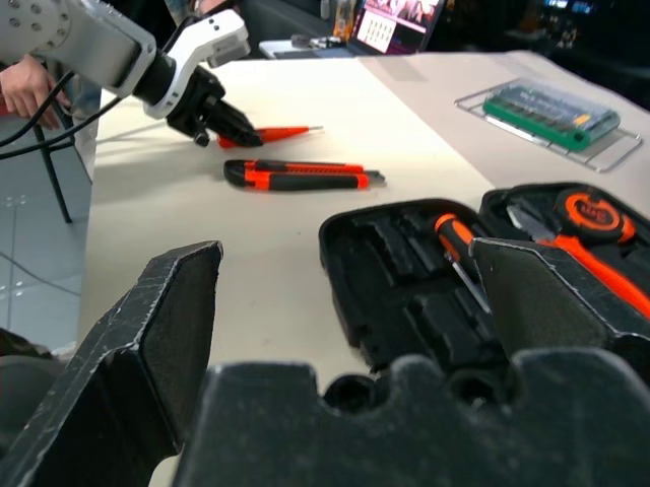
I want to know how far the point at (477, 99) is from the camera. Roughly is fine. Tell me briefly.
Close to 0.59 metres.
please estimate depth for the point at (276, 164)
Roughly is fine. Answer in a sentence.
Its depth is about 0.37 metres.
Check if the point at (194, 384) is closer to camera than the point at (421, 105). Return a boolean.
true
How big is the depth gap between the point at (339, 19) and the point at (355, 329)? Roughly is fine. Tell me briefly.
Close to 0.79 metres.
